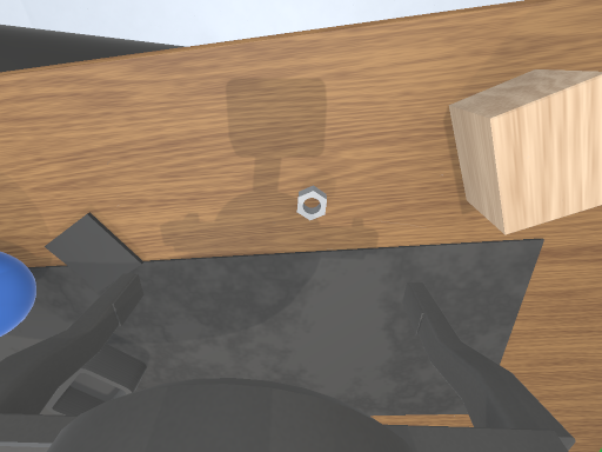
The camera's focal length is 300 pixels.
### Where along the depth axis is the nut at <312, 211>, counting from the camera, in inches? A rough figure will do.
8 in

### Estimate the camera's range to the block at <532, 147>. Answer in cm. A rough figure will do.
14 cm

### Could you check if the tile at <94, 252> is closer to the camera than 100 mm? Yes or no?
no

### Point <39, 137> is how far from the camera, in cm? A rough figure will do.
19 cm

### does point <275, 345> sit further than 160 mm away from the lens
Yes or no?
yes

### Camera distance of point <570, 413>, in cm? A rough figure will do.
32 cm

